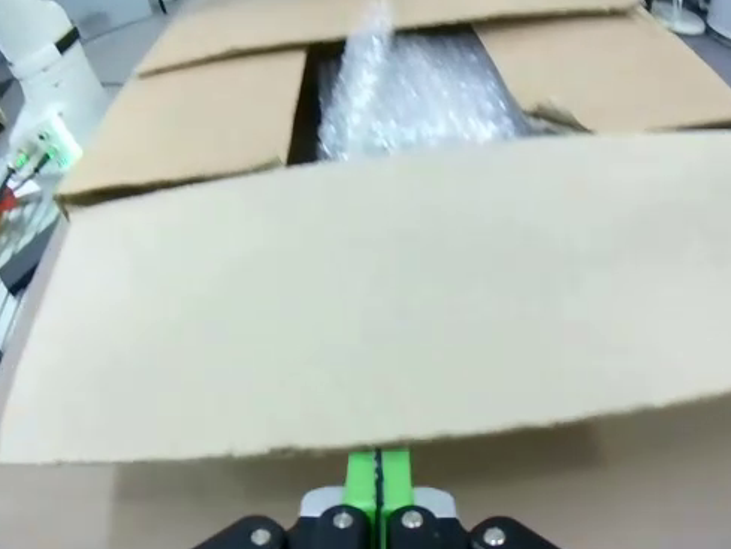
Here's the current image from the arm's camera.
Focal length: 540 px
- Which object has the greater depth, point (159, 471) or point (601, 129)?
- point (159, 471)
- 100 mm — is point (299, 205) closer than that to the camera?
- no
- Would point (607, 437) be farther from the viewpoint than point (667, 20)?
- no
